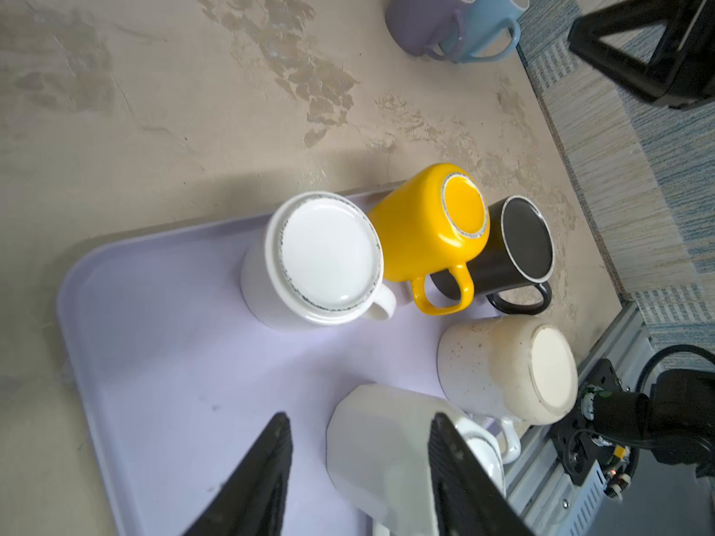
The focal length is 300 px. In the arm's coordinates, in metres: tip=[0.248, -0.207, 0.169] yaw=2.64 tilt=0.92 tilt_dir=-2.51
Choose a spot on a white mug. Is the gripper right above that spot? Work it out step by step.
White mug: at (507, 369)
Spot straight below the gripper: (257, 400)
Error right in the picture: about 0.180 m
Error up in the picture: about 0.019 m
Picture right, in the arm's axes = (cos(yaw), sin(yaw)) = (cos(2.64), sin(2.64)) = (-0.877, 0.481)
Picture up, in the arm's axes = (-sin(yaw), cos(yaw)) = (-0.481, -0.877)
Move = error right * picture right + error up * picture up = 0.180 * (-0.877, 0.481) + 0.019 * (-0.481, -0.877) = (-0.167, 0.070) m
Goal = tip + move = (0.248, -0.207) + (-0.167, 0.070) = (0.081, -0.137) m
Length of the move = sqrt((-0.167)^2 + 0.070^2) = 0.181 m
Lined up (within 0.02 m)? 0.181 >= 0.02, so no
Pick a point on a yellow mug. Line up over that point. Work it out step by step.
Yellow mug: at (430, 220)
Spot straight below the gripper: (257, 400)
Error right in the picture: about 0.092 m
Error up in the picture: about 0.117 m
Picture right, in the arm's axes = (cos(yaw), sin(yaw)) = (cos(2.64), sin(2.64)) = (-0.877, 0.481)
Picture up, in the arm's axes = (-sin(yaw), cos(yaw)) = (-0.481, -0.877)
Move = error right * picture right + error up * picture up = 0.092 * (-0.877, 0.481) + 0.117 * (-0.481, -0.877) = (-0.137, -0.058) m
Goal = tip + move = (0.248, -0.207) + (-0.137, -0.058) = (0.111, -0.265) m
Length of the move = sqrt((-0.137)^2 + (-0.058)^2) = 0.149 m
Lined up to begin with (within 0.02 m)? 0.149 >= 0.02, so no
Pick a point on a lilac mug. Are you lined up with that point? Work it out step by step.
Lilac mug: at (421, 21)
Spot straight below the gripper: (257, 400)
Error right in the picture: about 0.141 m
Error up in the picture: about 0.404 m
Picture right, in the arm's axes = (cos(yaw), sin(yaw)) = (cos(2.64), sin(2.64)) = (-0.877, 0.481)
Picture up, in the arm's axes = (-sin(yaw), cos(yaw)) = (-0.481, -0.877)
Move = error right * picture right + error up * picture up = 0.141 * (-0.877, 0.481) + 0.404 * (-0.481, -0.877) = (-0.318, -0.286) m
Goal = tip + move = (0.248, -0.207) + (-0.318, -0.286) = (-0.070, -0.493) m
Length of the move = sqrt((-0.318)^2 + (-0.286)^2) = 0.428 m
Lined up (within 0.02 m)? 0.428 >= 0.02, so no
